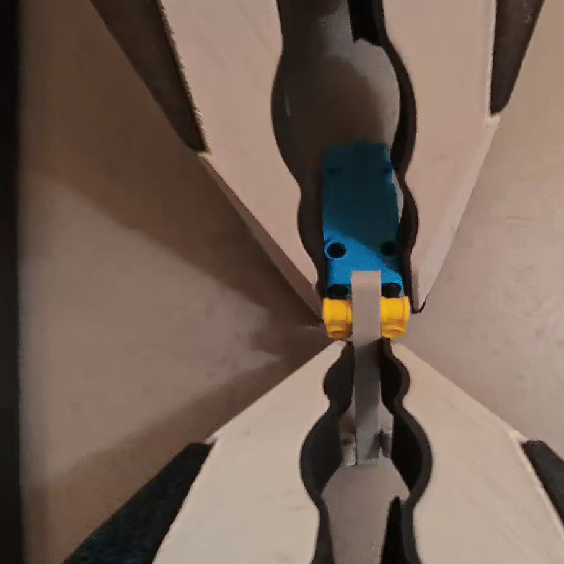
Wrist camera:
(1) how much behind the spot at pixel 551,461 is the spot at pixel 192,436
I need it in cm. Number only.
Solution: 9.7
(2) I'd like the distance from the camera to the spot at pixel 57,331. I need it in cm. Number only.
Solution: 18.4
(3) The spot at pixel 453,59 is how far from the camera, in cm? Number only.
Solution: 12.0
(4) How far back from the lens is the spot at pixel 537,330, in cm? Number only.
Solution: 17.5
